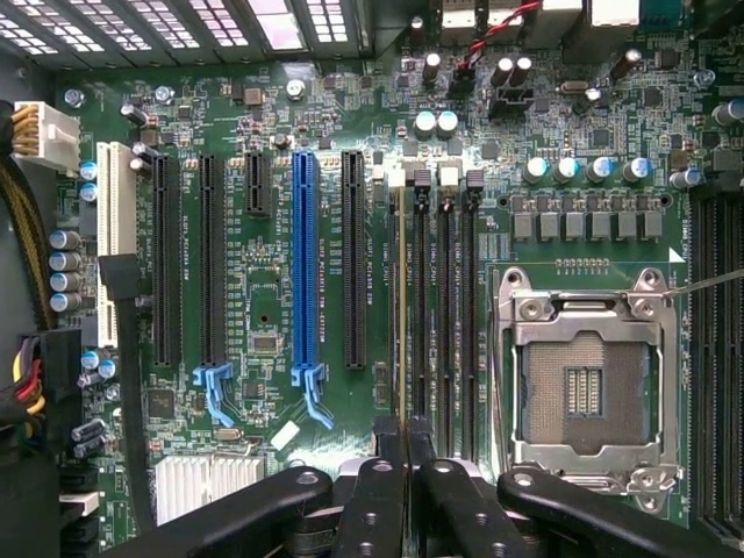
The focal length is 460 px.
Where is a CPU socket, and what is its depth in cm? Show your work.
Pixel: (587, 390)
Opposite edges: (511, 391), (676, 389)
Apparent size = sqrt((676 - 511)^2 + (391 - 389)^2) = 165 px
Physical size ≈ 6.8 cm
Distance = focal length * physical size / apparent size = 460 * 6.8 / 165 = 19.0 cm
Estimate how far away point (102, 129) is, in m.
0.203
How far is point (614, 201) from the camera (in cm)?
18.9
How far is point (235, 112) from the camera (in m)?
0.200
